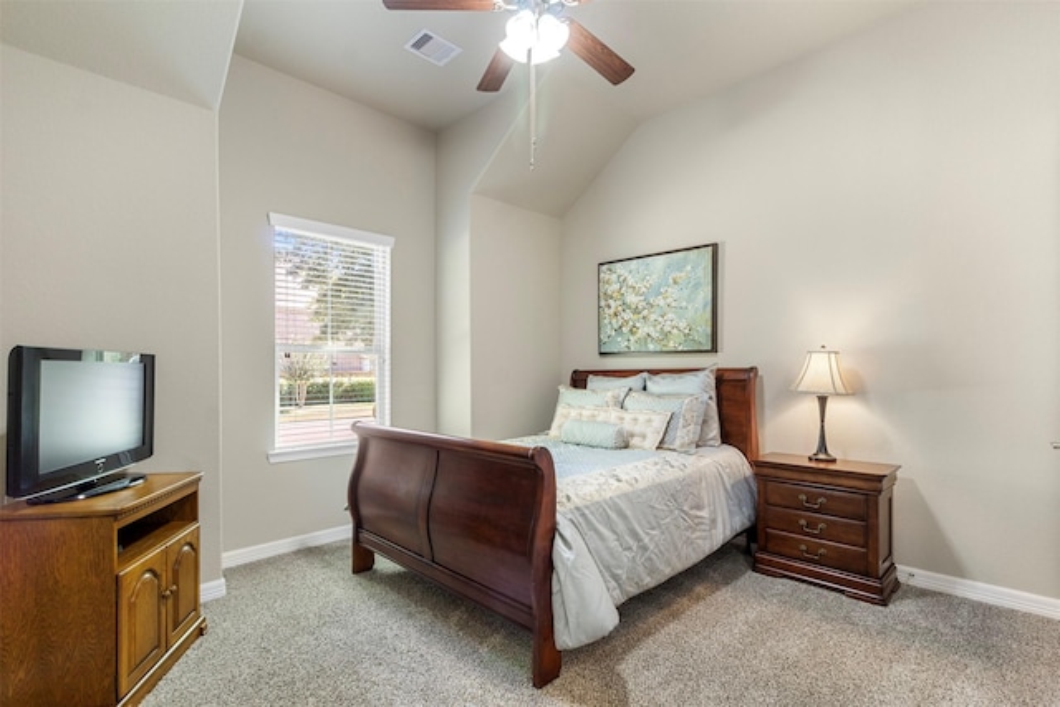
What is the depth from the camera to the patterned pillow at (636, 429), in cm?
327.0
